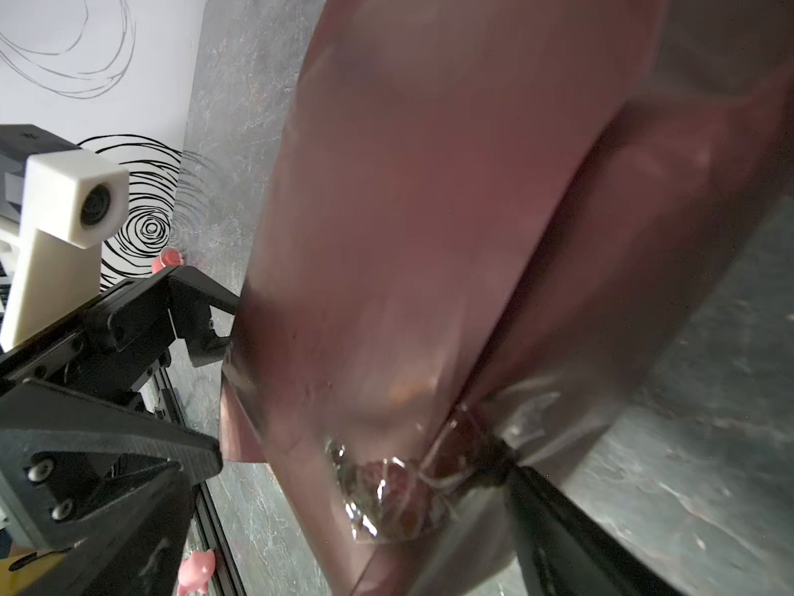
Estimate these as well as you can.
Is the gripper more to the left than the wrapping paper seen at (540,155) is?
Yes.

